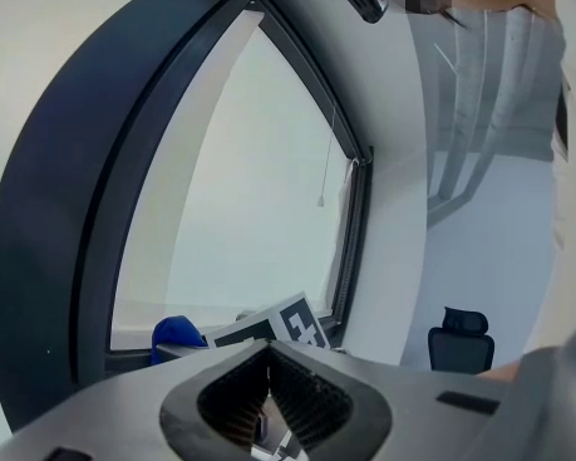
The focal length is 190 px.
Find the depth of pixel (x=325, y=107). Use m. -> 0.598 metres
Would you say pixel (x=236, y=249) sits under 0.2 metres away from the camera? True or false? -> false
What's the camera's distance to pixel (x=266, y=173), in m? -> 0.441 metres
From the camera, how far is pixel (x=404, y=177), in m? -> 0.824 metres
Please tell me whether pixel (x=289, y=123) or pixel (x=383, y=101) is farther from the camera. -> pixel (x=383, y=101)
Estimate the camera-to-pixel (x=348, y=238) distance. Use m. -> 0.830 metres
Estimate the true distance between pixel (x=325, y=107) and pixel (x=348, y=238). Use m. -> 0.527 metres
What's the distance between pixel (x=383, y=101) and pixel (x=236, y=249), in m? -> 0.762 metres
